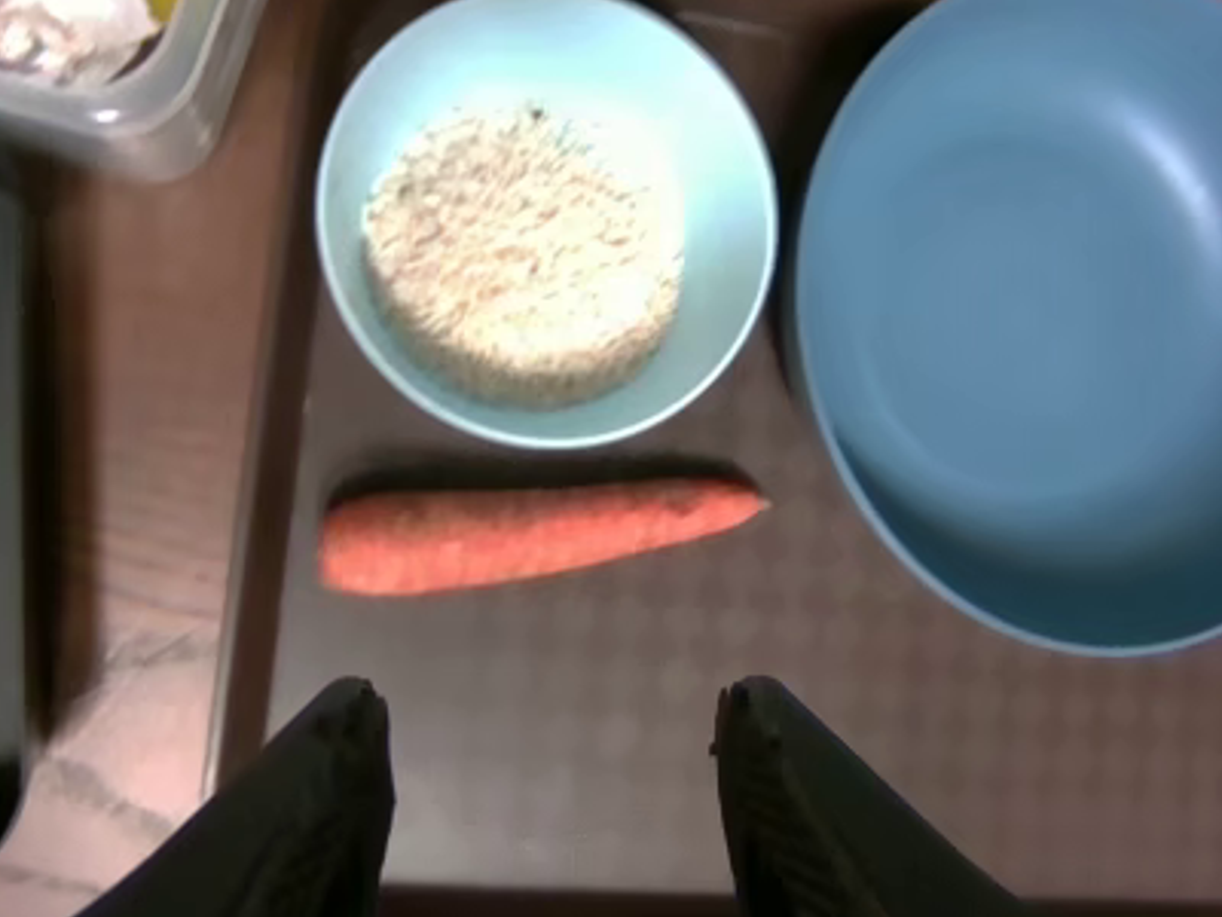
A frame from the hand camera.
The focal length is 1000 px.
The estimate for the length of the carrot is 12.1 cm.
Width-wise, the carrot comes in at 2.3 cm.
